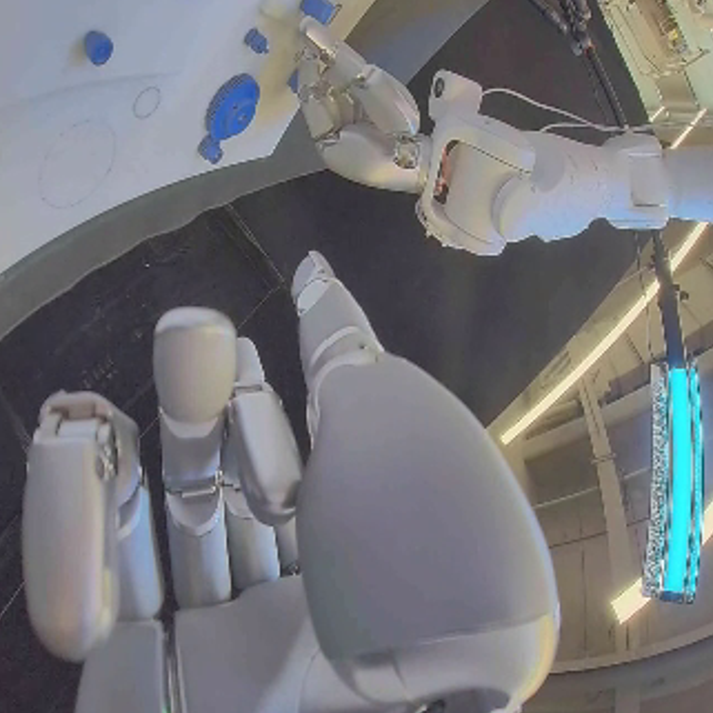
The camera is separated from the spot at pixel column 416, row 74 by 61.3 centimeters.
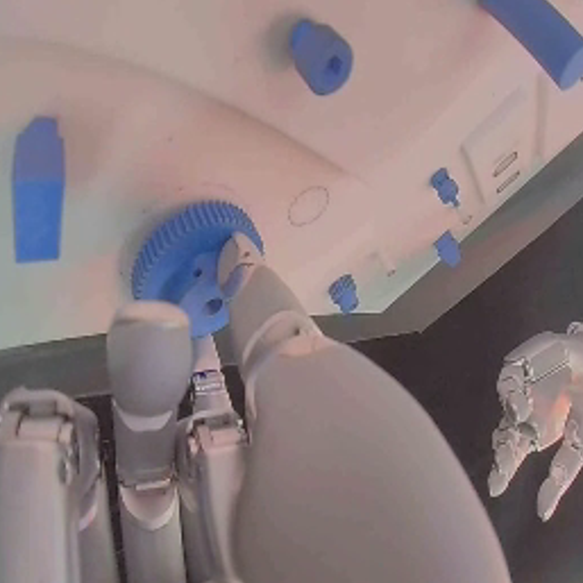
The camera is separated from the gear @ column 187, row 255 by 11.8 centimeters.
